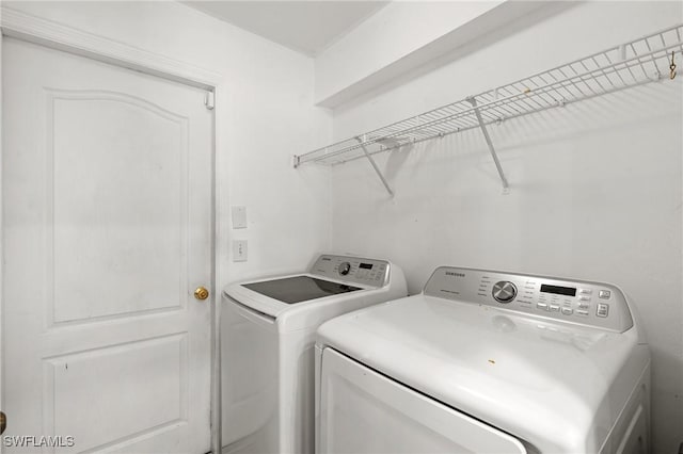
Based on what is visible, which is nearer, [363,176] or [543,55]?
[543,55]

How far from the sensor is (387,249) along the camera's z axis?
6.14ft

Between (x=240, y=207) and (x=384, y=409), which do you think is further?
(x=240, y=207)

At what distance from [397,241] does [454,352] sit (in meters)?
1.04

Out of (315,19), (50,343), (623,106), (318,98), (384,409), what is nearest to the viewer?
(384,409)

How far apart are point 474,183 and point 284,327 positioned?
108cm

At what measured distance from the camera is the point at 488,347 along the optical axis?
2.72ft

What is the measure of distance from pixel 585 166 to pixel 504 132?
343 mm

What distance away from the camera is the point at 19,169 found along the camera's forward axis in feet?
4.32

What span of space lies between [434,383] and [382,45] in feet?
5.55

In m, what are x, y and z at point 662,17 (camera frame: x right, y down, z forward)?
(1.05, -0.69, 1.01)

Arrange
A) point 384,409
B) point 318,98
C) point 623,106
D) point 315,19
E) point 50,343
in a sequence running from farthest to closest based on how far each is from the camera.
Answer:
point 318,98
point 315,19
point 50,343
point 623,106
point 384,409

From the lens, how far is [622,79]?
105 centimetres

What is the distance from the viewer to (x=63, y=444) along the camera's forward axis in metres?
1.40

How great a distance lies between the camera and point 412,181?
5.73ft

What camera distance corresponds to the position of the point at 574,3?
1180 mm

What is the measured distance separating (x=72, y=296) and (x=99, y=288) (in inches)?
4.1

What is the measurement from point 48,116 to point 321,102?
1.46 meters

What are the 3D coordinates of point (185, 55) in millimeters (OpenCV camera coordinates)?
(-846, -927, 1674)

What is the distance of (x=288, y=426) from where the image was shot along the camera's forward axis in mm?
1161

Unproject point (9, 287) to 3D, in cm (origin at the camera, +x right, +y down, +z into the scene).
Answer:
(-139, 25, 130)

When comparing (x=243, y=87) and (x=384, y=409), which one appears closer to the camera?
(x=384, y=409)

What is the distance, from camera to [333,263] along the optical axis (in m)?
1.94
